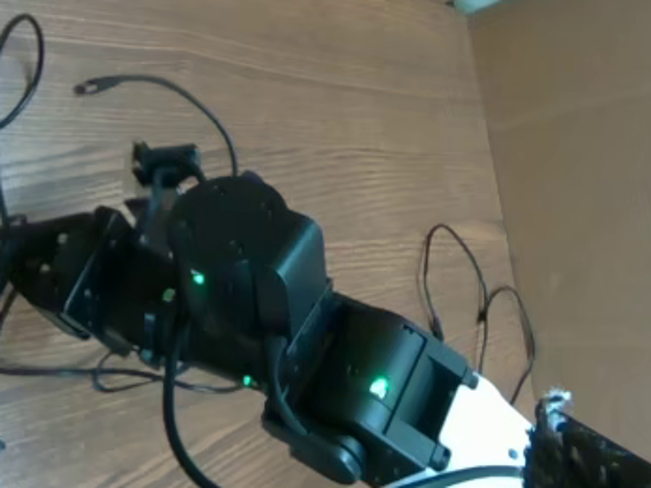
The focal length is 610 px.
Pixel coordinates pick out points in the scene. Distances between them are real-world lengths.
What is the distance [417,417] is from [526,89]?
0.881m

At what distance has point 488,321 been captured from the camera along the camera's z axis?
1.019 m

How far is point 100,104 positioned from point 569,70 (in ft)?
2.550

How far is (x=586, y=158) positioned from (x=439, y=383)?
804 millimetres

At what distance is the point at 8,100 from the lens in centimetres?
47.5

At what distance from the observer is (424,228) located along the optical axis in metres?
0.913

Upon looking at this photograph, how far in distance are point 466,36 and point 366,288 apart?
0.552m

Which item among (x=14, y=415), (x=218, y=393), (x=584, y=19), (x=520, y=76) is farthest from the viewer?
(x=520, y=76)

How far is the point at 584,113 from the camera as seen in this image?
1004 millimetres

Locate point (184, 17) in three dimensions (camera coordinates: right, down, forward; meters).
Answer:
(-0.149, -0.239, 0.623)

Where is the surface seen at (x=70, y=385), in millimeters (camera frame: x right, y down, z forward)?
(-211, 117, 489)

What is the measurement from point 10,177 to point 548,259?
34.19 inches

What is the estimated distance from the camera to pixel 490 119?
3.619 feet

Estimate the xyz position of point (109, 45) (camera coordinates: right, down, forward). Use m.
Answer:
(-0.204, -0.187, 0.551)

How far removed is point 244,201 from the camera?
283mm

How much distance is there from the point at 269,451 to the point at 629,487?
60.4 cm

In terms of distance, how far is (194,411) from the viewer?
57.7cm

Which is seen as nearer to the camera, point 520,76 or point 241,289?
point 241,289

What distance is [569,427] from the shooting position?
0.089m

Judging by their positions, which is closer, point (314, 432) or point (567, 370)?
point (314, 432)

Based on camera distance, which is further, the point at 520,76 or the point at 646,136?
the point at 520,76

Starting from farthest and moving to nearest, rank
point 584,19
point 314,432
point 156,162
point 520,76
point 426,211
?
point 520,76 > point 584,19 > point 426,211 > point 156,162 > point 314,432

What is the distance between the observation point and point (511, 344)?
1.062m
